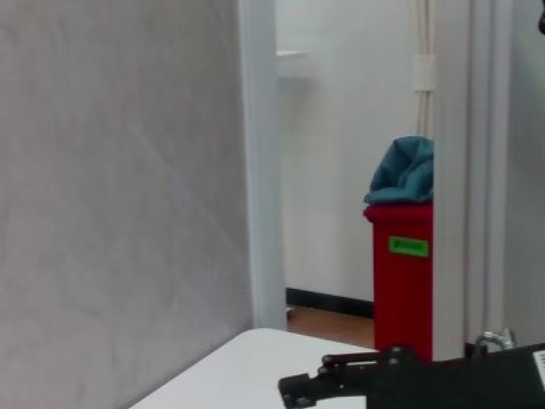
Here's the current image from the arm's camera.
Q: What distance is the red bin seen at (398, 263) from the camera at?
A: It's 203.0 centimeters away.
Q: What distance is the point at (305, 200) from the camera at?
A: It's 266.7 centimeters away.
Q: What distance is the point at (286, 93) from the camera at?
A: It's 262.1 centimeters away.
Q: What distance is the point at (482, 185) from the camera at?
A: It's 132.1 centimeters away.
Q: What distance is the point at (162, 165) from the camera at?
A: It's 88.3 centimeters away.
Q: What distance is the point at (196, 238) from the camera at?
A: It's 94.6 centimeters away.
